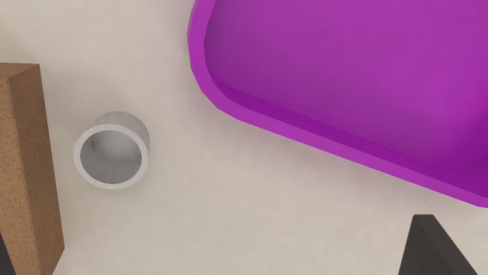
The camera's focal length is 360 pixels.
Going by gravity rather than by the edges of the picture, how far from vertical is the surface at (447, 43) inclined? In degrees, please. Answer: Roughly 90 deg
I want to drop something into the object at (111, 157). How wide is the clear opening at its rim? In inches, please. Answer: Roughly 1.2 inches
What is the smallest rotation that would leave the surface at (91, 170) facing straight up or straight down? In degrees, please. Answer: Roughly 87 deg
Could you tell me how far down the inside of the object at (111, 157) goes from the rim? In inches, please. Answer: Roughly 0.9 inches
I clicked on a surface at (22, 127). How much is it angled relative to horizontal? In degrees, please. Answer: Roughly 90 deg
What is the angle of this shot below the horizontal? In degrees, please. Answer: Roughly 67 deg
